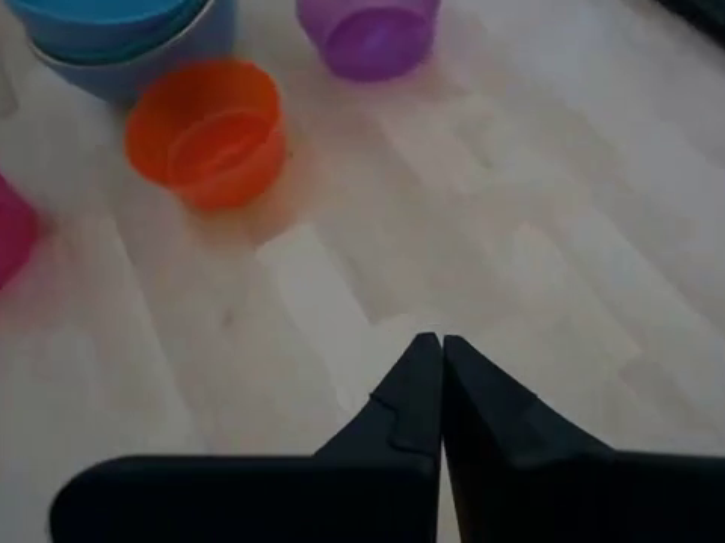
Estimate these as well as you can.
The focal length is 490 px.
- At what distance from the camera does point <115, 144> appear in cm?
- It's 43.6 cm away.
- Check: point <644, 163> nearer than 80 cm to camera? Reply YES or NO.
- YES
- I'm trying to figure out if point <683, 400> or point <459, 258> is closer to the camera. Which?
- Point <683, 400> is closest.
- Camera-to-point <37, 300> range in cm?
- 37.9 cm.
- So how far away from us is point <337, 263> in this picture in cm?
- Estimated at 34.9 cm.
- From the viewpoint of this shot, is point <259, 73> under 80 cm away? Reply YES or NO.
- YES
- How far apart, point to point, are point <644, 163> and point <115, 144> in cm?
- approx 42.4 cm
